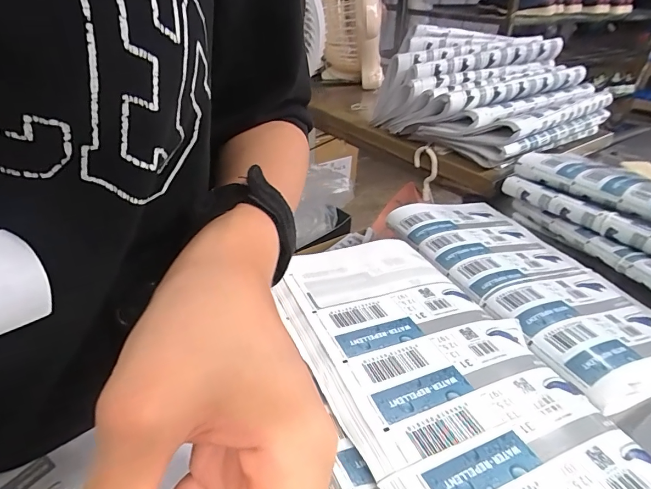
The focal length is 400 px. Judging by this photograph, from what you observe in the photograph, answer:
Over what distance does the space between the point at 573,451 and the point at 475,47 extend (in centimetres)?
56.0

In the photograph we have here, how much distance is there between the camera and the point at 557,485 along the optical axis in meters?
0.171

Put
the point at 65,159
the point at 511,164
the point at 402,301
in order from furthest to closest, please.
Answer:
the point at 511,164 > the point at 402,301 > the point at 65,159

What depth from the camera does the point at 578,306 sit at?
11.95 inches

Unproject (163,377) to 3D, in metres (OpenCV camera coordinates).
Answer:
(-0.046, 0.038, 0.115)

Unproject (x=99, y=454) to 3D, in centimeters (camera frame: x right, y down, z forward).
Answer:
(-6.2, 5.7, 10.9)

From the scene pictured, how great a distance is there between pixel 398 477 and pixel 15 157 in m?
0.189

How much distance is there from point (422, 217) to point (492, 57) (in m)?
0.321

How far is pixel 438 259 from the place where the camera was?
1.156 feet

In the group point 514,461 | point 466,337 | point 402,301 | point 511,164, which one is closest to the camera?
point 514,461

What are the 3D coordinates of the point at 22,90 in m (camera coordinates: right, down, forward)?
(-0.089, -0.045, 0.118)

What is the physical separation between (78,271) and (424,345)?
18.3 cm

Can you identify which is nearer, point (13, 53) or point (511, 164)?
point (13, 53)

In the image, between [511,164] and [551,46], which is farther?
[551,46]

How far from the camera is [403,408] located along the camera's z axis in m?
0.201

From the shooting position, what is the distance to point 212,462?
0.463 feet

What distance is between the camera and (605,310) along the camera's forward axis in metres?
0.312

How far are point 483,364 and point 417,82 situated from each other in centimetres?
41.0

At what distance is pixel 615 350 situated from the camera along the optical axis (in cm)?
25.8

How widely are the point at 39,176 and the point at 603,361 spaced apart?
0.316m

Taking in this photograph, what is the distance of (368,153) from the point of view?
0.665 meters

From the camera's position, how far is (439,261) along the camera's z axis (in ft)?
1.148

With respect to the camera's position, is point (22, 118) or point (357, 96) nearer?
point (22, 118)
